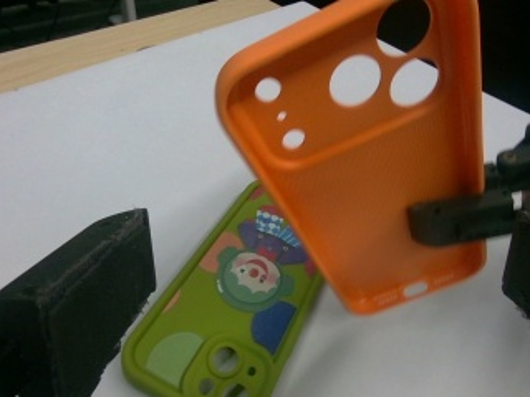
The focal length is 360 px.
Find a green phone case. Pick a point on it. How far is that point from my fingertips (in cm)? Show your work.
Where the fingertips would meet: pixel (327, 222), depth ≈ 11.4 cm
Green phone case: pixel (231, 323), depth ≈ 19.2 cm
Ahead = object depth − fingertip depth = 19.2 − 11.4 = 7.8 cm
Right of the fingertips ≈ -4.5 cm
Down from the fingertips ≈ 5.9 cm
Straight-line distance = √(ahead² + right² + down²) = √(7.8² + (-4.5)² + 5.9²) = 10.8 cm
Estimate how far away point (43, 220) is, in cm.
22.3
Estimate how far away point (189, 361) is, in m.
0.176
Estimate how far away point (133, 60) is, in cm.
34.9
